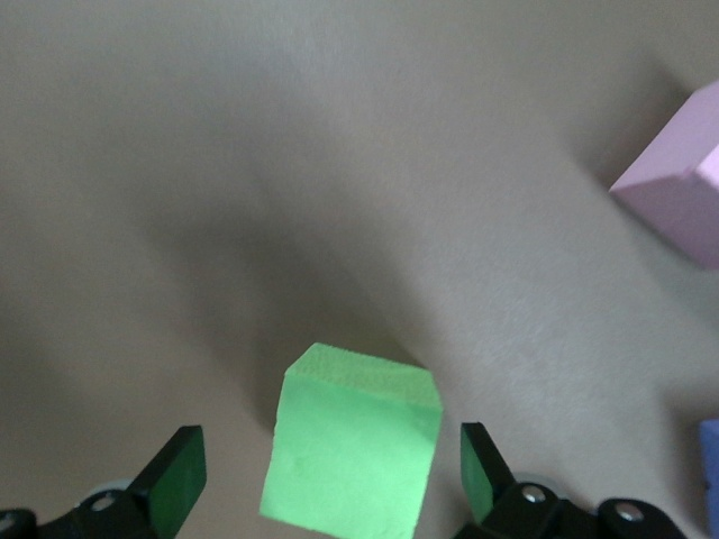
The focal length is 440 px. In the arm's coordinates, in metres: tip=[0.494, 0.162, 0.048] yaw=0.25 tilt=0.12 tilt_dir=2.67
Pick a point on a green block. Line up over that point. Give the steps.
Green block: pixel (357, 416)
Spot straight below the gripper: (333, 429)
Gap right in the picture ~ 0.010 m
Gap up in the picture ~ 0.006 m
Picture right, in the arm's axes = (cos(yaw), sin(yaw)) = (cos(0.25), sin(0.25)) = (0.969, 0.247)
Picture up, in the arm's axes = (-sin(yaw), cos(yaw)) = (-0.247, 0.969)
Move = gap right * picture right + gap up * picture up = 0.010 * (0.969, 0.247) + 0.006 * (-0.247, 0.969) = (0.008, 0.008) m
Target = tip + move = (0.494, 0.162) + (0.008, 0.008) = (0.502, 0.170) m
Length of the move = sqrt(0.008**2 + 0.008**2) = 0.011 m
Lined up to begin with (within 0.02 m)? 0.011 < 0.02, so yes
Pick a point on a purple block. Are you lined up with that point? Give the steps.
Purple block: pixel (670, 185)
Spot straight below the gripper: (333, 429)
Gap right in the picture ~ 0.129 m
Gap up in the picture ~ 0.091 m
Picture right, in the arm's axes = (cos(yaw), sin(yaw)) = (cos(0.25), sin(0.25)) = (0.969, 0.247)
Picture up, in the arm's axes = (-sin(yaw), cos(yaw)) = (-0.247, 0.969)
Move = gap right * picture right + gap up * picture up = 0.129 * (0.969, 0.247) + 0.091 * (-0.247, 0.969) = (0.103, 0.120) m
Target = tip + move = (0.494, 0.162) + (0.103, 0.120) = (0.597, 0.282) m
Length of the move = sqrt(0.103**2 + 0.120**2) = 0.158 m
Lined up (within 0.02 m)? 0.158 >= 0.02, so no
